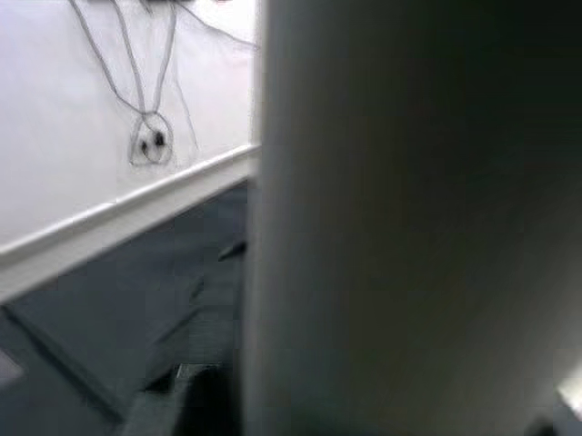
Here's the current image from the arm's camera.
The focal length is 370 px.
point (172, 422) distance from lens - 5.8 cm
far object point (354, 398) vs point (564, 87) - point (354, 398)
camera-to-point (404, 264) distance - 4.8 cm
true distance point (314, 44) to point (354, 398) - 5.4 cm
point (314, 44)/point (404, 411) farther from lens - point (404, 411)
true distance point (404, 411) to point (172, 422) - 3.8 cm
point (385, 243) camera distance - 4.7 cm
